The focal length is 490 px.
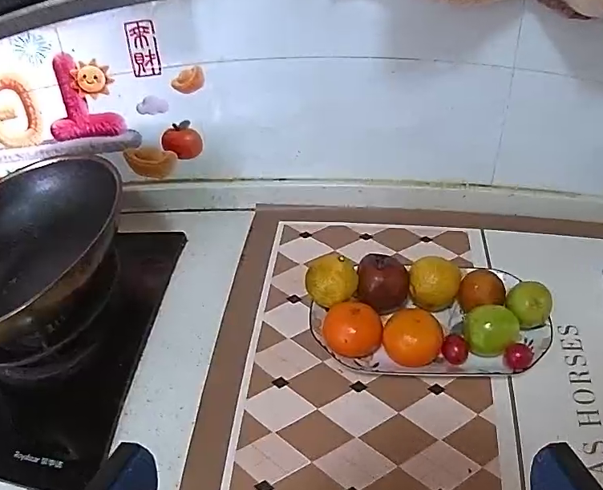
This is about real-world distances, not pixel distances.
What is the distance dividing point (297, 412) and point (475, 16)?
494 mm

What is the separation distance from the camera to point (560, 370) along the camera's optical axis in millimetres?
487

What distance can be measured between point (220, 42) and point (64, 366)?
0.44 meters

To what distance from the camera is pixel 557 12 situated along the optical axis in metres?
0.47

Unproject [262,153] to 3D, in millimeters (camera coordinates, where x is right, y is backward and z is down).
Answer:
(-56, -692, -131)

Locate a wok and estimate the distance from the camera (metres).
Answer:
(18, 260), 0.601 metres

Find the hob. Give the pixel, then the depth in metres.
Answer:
[18,396], 0.510 metres

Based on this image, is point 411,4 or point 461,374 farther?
point 411,4

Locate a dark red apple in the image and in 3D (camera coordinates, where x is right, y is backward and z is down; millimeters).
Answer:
[382, 280], at (88, -527, 38)

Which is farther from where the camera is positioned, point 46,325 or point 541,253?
point 541,253

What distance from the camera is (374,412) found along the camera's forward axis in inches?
18.68

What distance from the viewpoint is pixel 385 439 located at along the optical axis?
450mm

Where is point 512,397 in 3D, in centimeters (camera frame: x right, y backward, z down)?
(22.4, -46.9, 15.9)

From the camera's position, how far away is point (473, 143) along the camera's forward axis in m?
0.64

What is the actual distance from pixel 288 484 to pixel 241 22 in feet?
1.71

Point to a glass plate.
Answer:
(547, 352)

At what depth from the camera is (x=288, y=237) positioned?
2.245 ft

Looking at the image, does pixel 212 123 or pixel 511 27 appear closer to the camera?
pixel 511 27

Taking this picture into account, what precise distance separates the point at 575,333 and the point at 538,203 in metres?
0.23

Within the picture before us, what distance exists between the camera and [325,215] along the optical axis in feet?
2.34

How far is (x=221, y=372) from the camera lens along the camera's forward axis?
526mm
